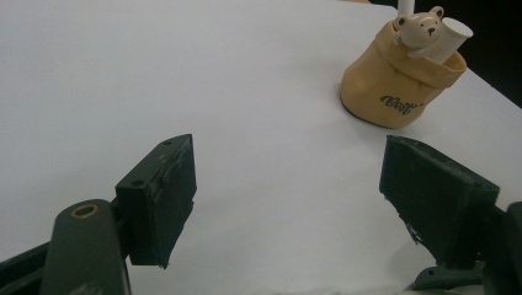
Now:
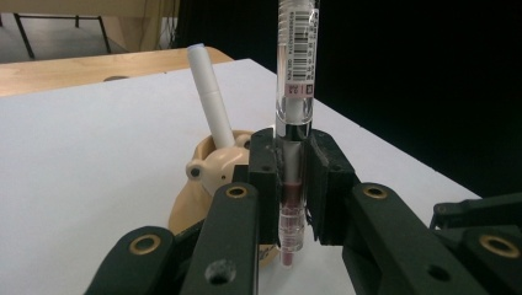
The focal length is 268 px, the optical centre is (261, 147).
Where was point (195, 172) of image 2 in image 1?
[401, 22]
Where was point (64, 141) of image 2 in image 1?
[270, 22]
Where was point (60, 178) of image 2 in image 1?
[271, 41]
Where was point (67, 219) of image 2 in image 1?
[278, 61]
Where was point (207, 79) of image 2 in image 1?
out of view
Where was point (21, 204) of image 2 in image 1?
[255, 46]
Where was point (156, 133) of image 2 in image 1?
[323, 35]
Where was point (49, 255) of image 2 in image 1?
[273, 74]
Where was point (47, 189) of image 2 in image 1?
[266, 44]
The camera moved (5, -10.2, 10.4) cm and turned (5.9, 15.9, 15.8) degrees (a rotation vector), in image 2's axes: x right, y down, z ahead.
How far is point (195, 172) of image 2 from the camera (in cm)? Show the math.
In image 1: (401, 22)
Lens distortion: small
With the camera's turn undone = (401, 22) rotated by (-5.9, -15.9, -15.8) degrees = (284, 43)
Parallax in y = 43 - 172 = -129 px
Pixels from centre = 43 - 147 = -104 px
Depth = (focal length * move down - pixels from centre * move ahead) / parallax = (268 * (-10.2) - (-104) * 10.4) / (-129) = (-2733.6 - (-1081.6)) / (-129) = -1652 / (-129) = 12.8 cm
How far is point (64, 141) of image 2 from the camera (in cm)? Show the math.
In image 1: (270, 22)
Lens distortion: small
With the camera's turn undone = (270, 22) rotated by (-5.9, -15.9, -15.8) degrees = (165, 62)
Parallax in x = 165 - 64 = 101 px
Pixels from centre = 165 - 261 = -96 px
Depth = (focal length * move right - pixels from centre * move ahead) / parallax = (268 * 5 - (-96) * 10.4) / 101 = (1340 - (-998.4)) / 101 = 2338.4 / 101 = 23.2 cm
